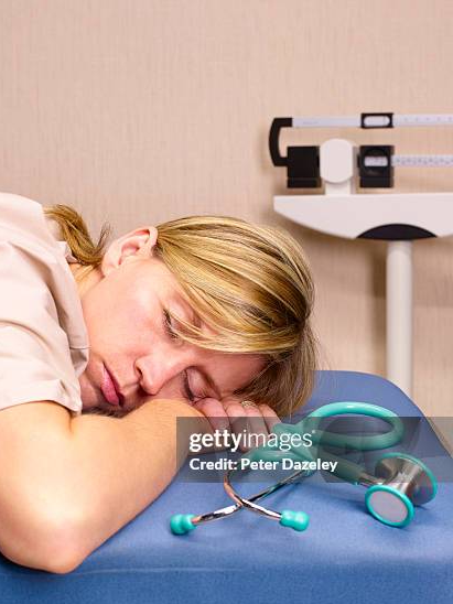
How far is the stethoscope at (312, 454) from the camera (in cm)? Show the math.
Endpoints: (175, 515), (421, 505)
True size ≈ 22.7 cm
Size in the image = sqrt((421 - 175)^2 + (515 - 505)^2) = 246 px
Focal length ≈ 920 px
Depth = focal length * true size / size in the image = 920 * 22.7 / 246 = 84.9 cm
